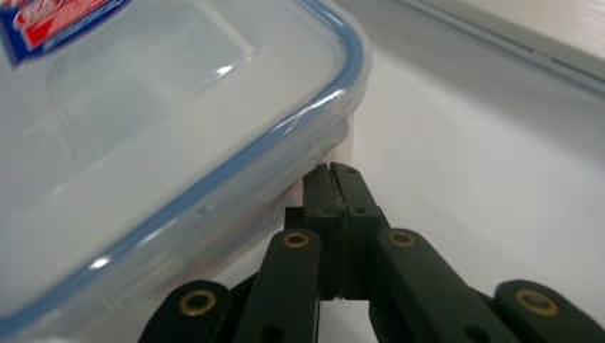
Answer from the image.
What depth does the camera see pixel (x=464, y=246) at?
approximately 12.8 centimetres
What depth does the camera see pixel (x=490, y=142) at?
approximately 14.7 centimetres
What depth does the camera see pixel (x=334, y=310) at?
approximately 12.3 centimetres
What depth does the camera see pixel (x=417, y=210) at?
approximately 13.7 centimetres
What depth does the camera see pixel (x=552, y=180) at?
approximately 13.6 centimetres
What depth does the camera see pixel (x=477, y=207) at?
approximately 13.4 centimetres
